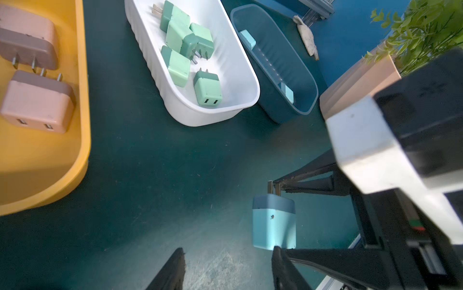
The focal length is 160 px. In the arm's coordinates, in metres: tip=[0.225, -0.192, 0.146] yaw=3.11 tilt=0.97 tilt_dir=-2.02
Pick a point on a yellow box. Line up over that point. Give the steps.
Yellow box: pixel (44, 159)
Going straight down, the gripper lands at: (174, 235)
Offset right in the image ≈ -0.136 m
Offset up in the image ≈ 0.068 m
Image right, in the arm's axes = (cos(yaw), sin(yaw)) = (cos(3.11), sin(3.11)) = (-1.000, 0.032)
Image up, in the arm's axes = (-sin(yaw), cos(yaw)) = (-0.032, -1.000)
Move = offset right × image right + offset up × image up = -0.136 × (-1.000, 0.032) + 0.068 × (-0.032, -1.000) = (0.134, -0.072) m
Target = tip + move = (0.225, -0.192) + (0.134, -0.072) = (0.359, -0.264) m
Distance to move = √(0.134² + (-0.072)²) = 0.152 m
Lined up before the move (within 0.02 m)? 0.152 ≥ 0.02, so no
